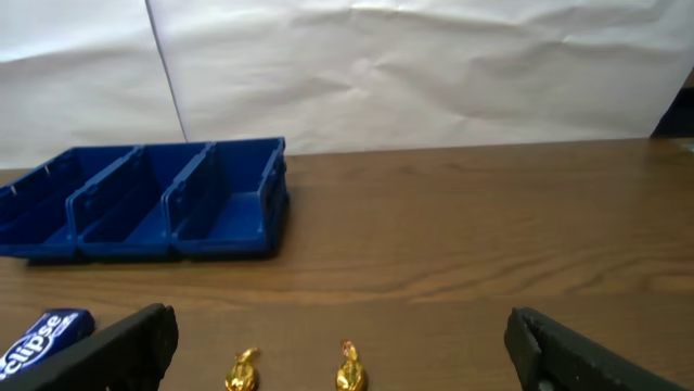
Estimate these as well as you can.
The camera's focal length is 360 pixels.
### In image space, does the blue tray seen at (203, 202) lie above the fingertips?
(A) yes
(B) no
A

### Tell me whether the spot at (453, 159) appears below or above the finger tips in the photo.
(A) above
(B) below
A

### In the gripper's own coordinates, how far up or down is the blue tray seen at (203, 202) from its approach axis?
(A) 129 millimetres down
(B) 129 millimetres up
A

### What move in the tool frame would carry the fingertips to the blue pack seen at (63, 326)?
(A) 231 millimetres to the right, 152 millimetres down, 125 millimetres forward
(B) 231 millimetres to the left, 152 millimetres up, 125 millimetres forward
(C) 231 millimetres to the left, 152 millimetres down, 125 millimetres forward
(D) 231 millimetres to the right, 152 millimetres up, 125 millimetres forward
C

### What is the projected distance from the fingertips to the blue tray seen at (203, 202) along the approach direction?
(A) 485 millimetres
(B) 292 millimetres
B

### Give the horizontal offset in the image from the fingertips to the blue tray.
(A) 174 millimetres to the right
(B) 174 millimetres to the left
B

